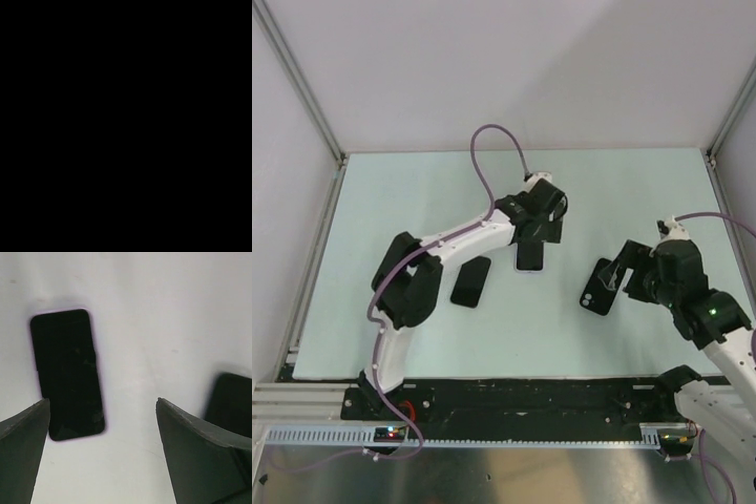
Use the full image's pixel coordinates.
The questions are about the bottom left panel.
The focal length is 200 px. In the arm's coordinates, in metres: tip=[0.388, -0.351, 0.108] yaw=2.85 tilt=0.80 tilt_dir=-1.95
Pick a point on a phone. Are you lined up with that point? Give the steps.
Phone: pixel (67, 374)
Where the gripper would land, going straight down: (95, 385)
Error right in the image ≈ -0.031 m
Error up in the image ≈ 0.014 m
Image right, in the arm's axes = (cos(yaw), sin(yaw)) = (cos(2.85), sin(2.85)) = (-0.958, 0.287)
Image up, in the arm's axes = (-sin(yaw), cos(yaw)) = (-0.287, -0.958)
Move = error right * image right + error up * image up = -0.031 * (-0.958, 0.287) + 0.014 * (-0.287, -0.958) = (0.026, -0.022) m
Target = tip + move = (0.388, -0.351) + (0.026, -0.022) = (0.414, -0.373) m
Length of the move = sqrt(0.026^2 + (-0.022)^2) = 0.034 m
Lined up (within 0.02 m)? 0.034 >= 0.02, so no
